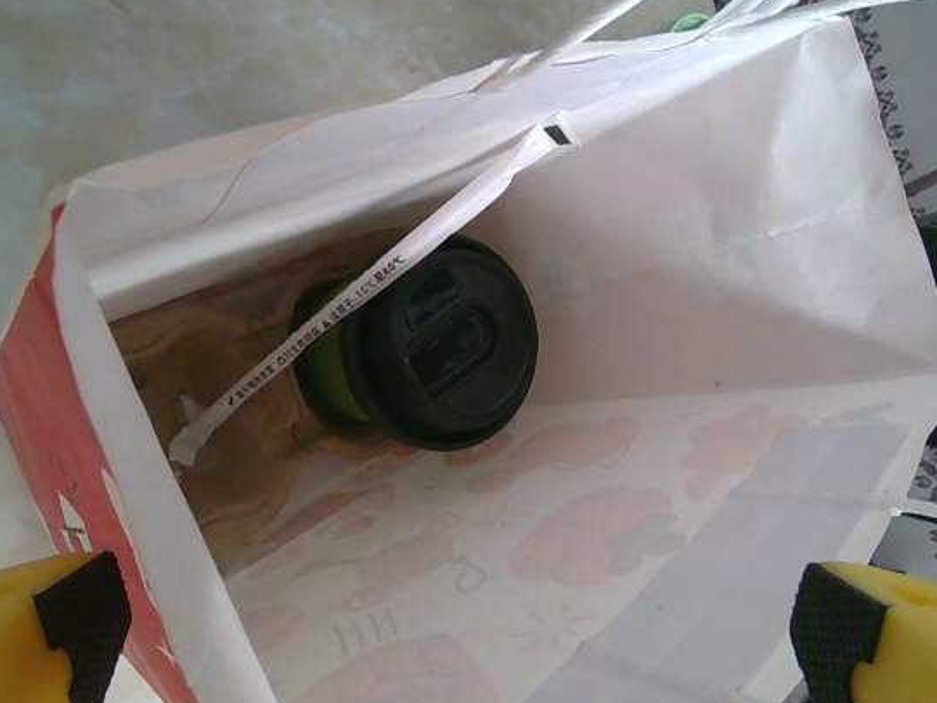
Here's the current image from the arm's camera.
Lateral offset direction of the white paper bag seen at (743, 269) relative to the TCP: left or right? Format: JSON Answer: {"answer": "right"}
Which way is the takeout coffee seen at (433, 347) from the fingertips, left or right, and how far (mm)? Format: JSON Count right as positive. Answer: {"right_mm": -10}
Approach-axis distance from fingertips to the white paper bag seen at (743, 269), please. (Unit: mm) Format: JSON Answer: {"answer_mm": 156}
How far is the takeout coffee seen at (433, 347) in front of your fingers, counting only the direction they point (mm)? Format: JSON Answer: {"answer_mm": 163}
